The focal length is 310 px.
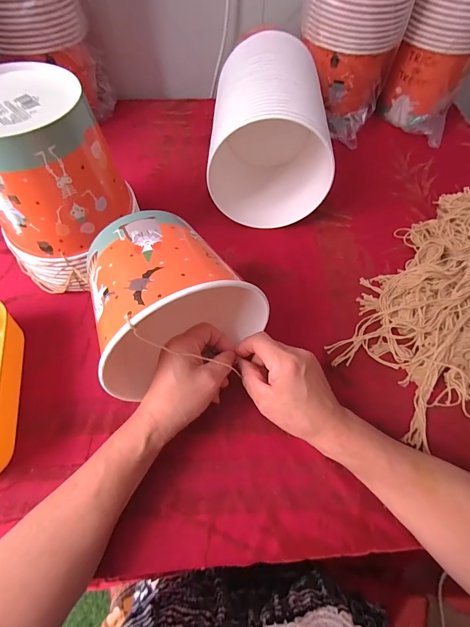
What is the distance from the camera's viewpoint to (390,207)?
522 mm

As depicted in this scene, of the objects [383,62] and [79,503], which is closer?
[79,503]

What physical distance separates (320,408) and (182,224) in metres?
0.229

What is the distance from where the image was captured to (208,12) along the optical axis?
633mm

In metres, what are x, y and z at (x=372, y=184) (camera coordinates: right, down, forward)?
(0.241, -0.225, 0.546)

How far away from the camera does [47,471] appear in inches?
12.30

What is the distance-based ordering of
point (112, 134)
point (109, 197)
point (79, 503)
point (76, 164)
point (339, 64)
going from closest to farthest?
1. point (79, 503)
2. point (76, 164)
3. point (109, 197)
4. point (339, 64)
5. point (112, 134)

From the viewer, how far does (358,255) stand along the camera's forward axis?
0.467m

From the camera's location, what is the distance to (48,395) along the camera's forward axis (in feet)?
1.132

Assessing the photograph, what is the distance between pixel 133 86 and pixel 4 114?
0.466 metres

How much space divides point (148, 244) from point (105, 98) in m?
0.530

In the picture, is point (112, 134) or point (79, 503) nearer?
point (79, 503)

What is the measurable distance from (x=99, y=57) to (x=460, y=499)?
2.786 feet

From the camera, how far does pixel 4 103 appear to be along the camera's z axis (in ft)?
0.997

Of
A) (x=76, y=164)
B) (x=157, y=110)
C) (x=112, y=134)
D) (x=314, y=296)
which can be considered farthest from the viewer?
(x=157, y=110)

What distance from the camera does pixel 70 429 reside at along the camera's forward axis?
0.330 metres

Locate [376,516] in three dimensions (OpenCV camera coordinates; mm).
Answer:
(135, 194, 299)

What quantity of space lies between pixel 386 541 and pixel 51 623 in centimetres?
28.4

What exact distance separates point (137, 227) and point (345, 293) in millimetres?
283

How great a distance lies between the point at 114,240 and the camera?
11.61 inches

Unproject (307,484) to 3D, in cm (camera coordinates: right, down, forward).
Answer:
(7.3, 17.0, 31.2)

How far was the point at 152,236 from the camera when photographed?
0.288 meters
